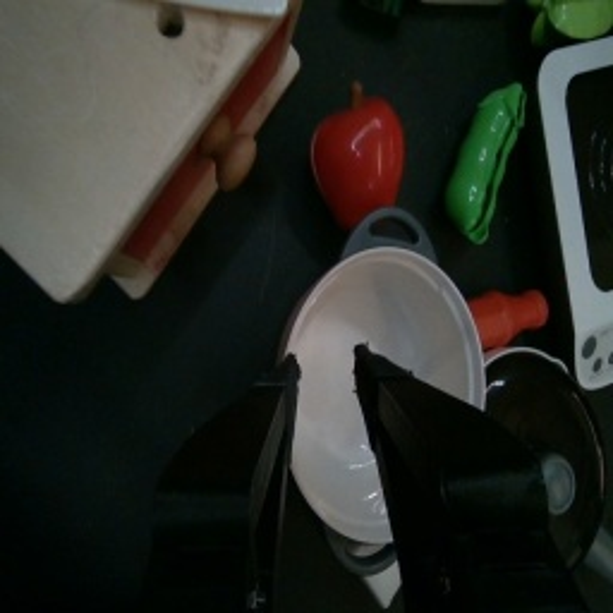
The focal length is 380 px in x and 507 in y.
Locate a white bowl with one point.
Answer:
[384, 324]

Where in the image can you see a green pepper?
(487,159)

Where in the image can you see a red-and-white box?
(135, 132)

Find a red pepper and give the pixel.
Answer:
(360, 156)

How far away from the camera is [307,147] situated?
248 millimetres

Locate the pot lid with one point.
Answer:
[542, 451]
